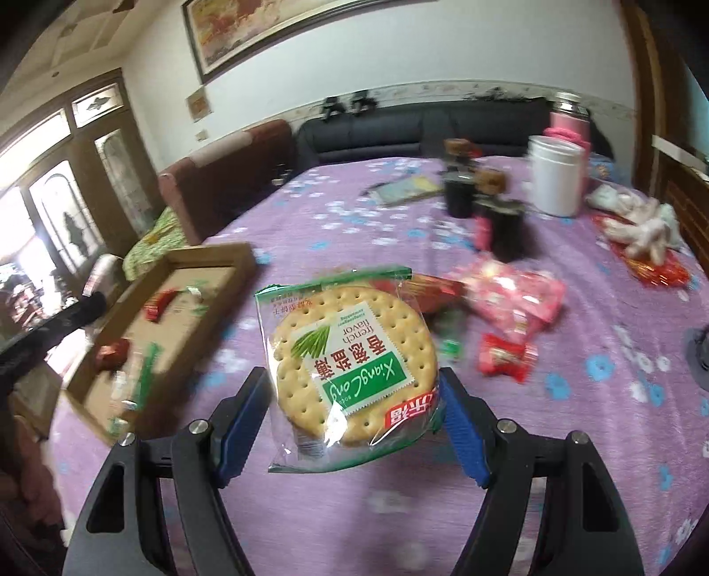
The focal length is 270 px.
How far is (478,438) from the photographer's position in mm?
67

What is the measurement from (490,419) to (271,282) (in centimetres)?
29.5

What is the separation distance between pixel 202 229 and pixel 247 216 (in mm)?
937

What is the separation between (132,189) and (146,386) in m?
3.374

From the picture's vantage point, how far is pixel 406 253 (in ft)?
0.990

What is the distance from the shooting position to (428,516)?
116 millimetres

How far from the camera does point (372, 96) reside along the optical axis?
4.344ft

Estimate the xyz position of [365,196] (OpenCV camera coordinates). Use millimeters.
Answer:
(23, -185, 470)

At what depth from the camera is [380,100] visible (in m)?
1.325

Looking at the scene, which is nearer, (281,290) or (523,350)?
(281,290)

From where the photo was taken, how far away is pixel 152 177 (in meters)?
2.392

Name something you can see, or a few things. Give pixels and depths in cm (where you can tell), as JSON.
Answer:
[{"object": "purple tablecloth", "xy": [576, 421]}, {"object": "purple floral cloth", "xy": [310, 231], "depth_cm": 40.8}, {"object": "bagged round cracker", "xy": [352, 361], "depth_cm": 11.0}]

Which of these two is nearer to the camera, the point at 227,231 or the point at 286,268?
the point at 286,268

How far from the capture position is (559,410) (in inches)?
5.37

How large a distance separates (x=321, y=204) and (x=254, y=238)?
0.457ft

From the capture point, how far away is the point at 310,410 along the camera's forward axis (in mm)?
100

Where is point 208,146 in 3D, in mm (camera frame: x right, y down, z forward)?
(-794, -837, 1182)
